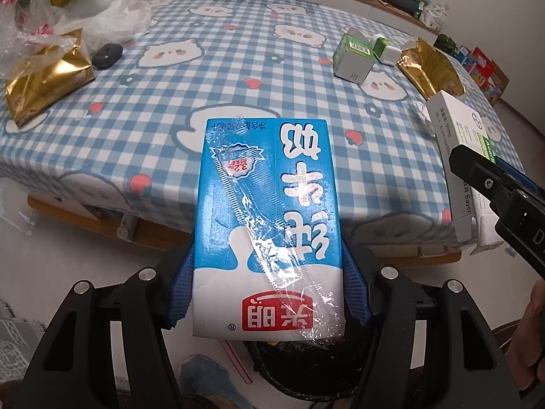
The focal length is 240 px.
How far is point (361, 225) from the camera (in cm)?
22.4
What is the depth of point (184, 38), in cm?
34.8
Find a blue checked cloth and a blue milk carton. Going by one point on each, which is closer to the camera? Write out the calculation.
Blue checked cloth: at (121, 144), depth ≈ 22.0 cm
Blue milk carton: at (268, 267), depth ≈ 9.2 cm
Comparison: 9.2 < 22.0
Answer: blue milk carton
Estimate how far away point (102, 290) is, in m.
0.064
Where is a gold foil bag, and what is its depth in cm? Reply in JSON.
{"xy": [423, 65], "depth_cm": 37.6}
